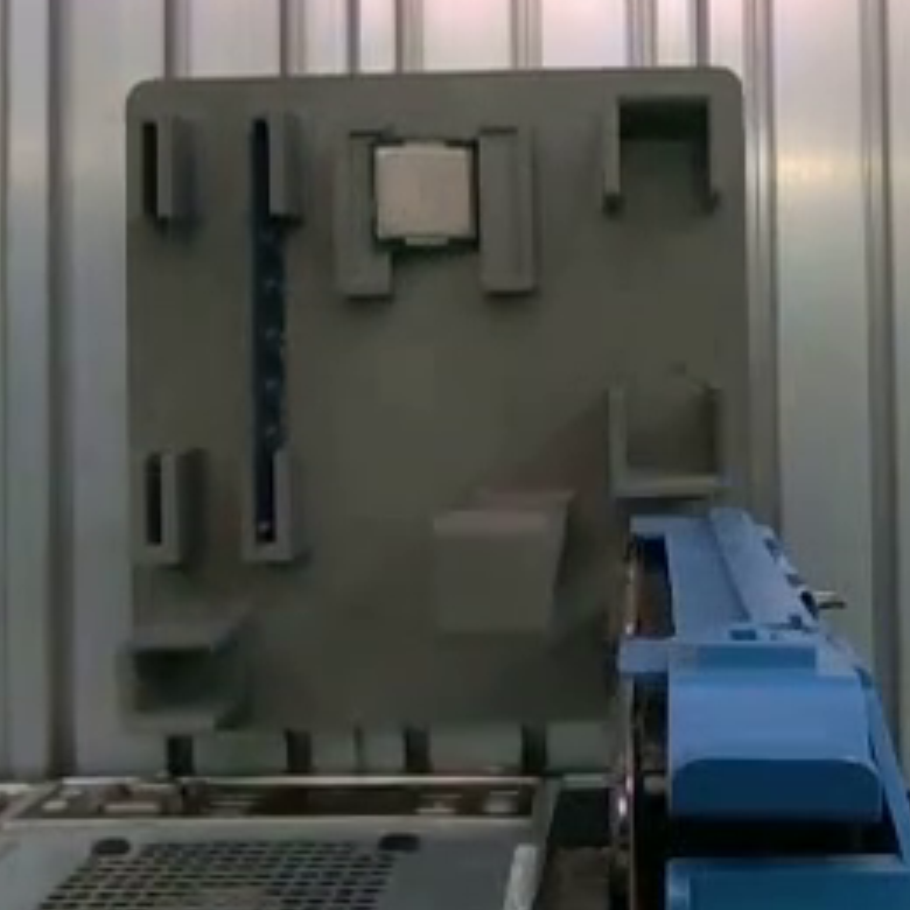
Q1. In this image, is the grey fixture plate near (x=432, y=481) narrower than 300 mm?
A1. Yep

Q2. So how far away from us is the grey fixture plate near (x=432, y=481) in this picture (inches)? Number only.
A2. 18.2

